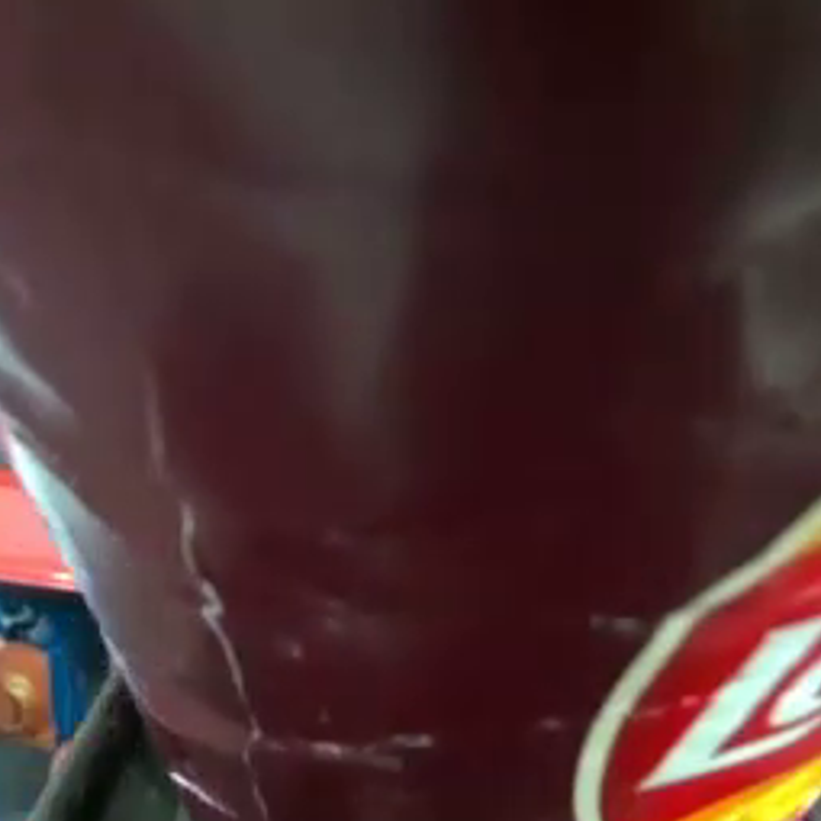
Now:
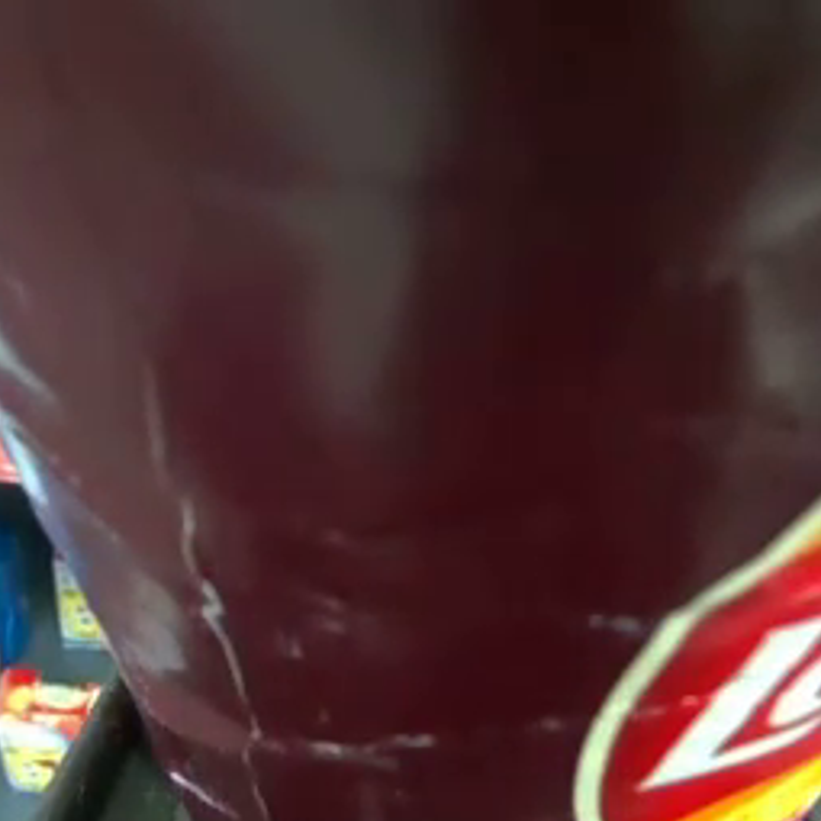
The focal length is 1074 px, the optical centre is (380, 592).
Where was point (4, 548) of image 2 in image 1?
[63, 627]
